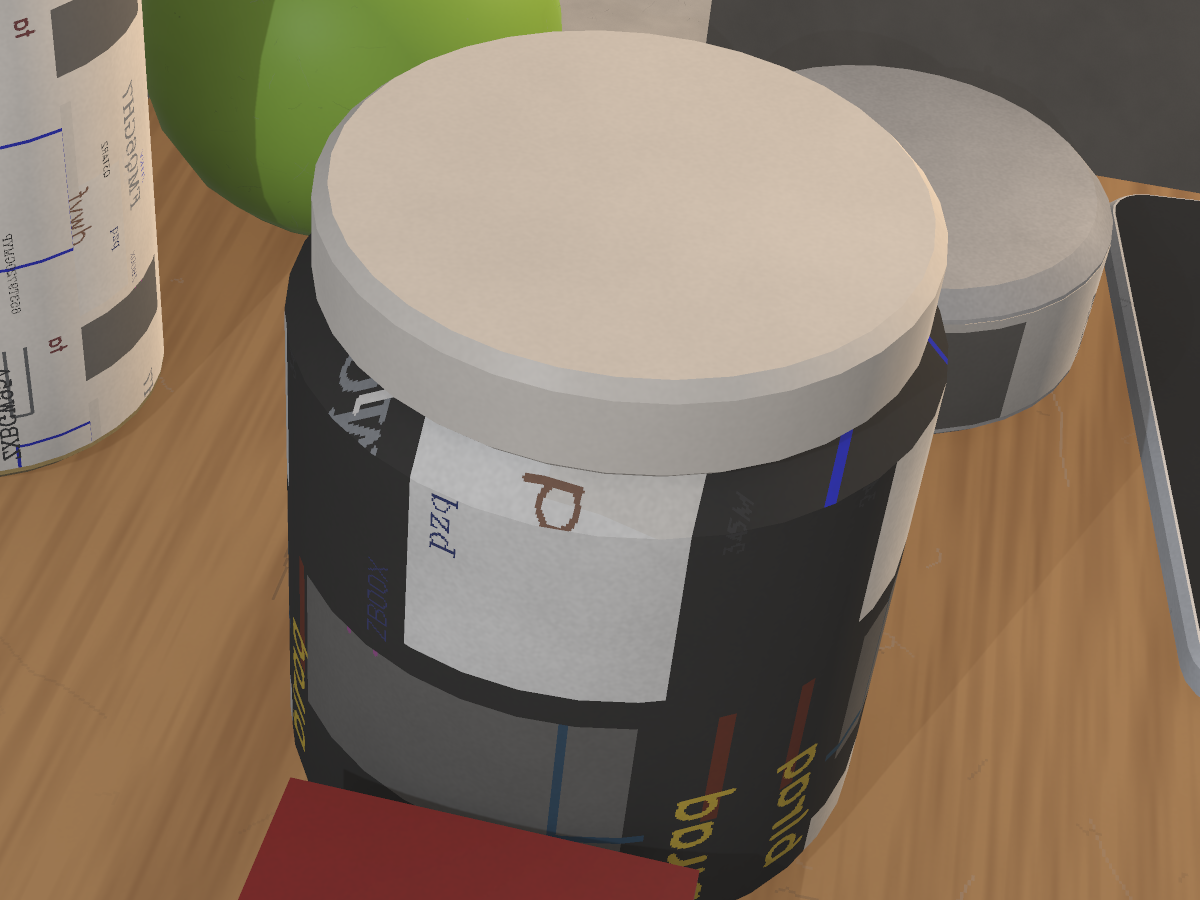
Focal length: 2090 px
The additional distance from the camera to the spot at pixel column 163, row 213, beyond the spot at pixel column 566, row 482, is 184 millimetres.
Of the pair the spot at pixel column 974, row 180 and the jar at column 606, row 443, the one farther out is the spot at pixel column 974, row 180.
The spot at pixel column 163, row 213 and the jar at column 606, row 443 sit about 216 millimetres from each other.
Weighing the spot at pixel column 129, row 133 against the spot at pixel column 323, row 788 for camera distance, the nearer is the spot at pixel column 323, row 788.
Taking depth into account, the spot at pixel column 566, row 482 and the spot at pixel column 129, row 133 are 133 millimetres apart.
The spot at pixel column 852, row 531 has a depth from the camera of 264 millimetres.
